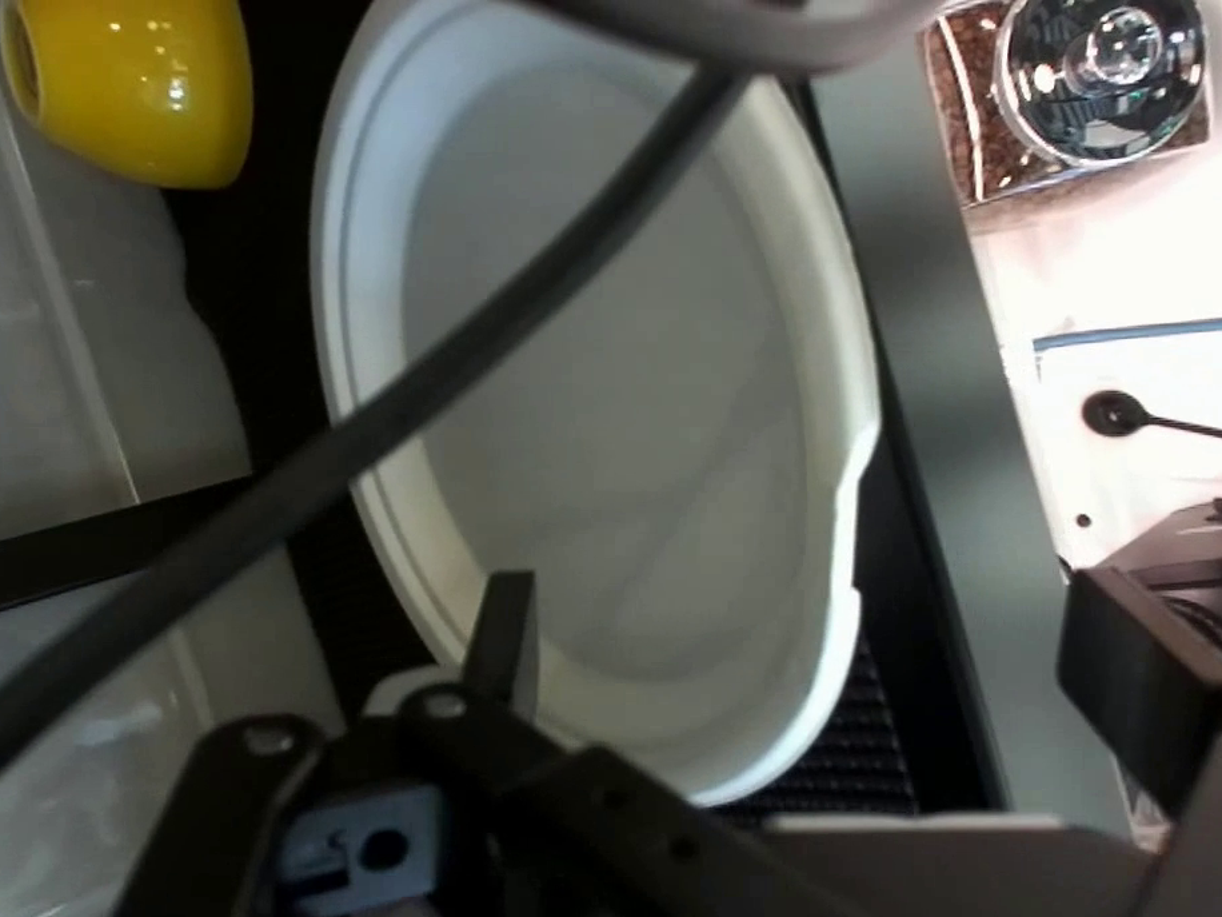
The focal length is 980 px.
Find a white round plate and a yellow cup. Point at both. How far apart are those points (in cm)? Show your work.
White round plate: pixel (642, 469), depth ≈ 25.0 cm
Yellow cup: pixel (126, 68), depth ≈ 34.0 cm
Difference in the image plane ≈ 22.7 cm
Depth difference = 34.0 − 25.0 = 9.0 cm
Straight-line distance = √(difference in the image plane² + depth difference²) = √(22.7² + 9.0²) = 24.4 cm
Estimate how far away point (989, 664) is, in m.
0.199
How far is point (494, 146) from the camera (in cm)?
25.8
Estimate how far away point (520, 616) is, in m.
0.139
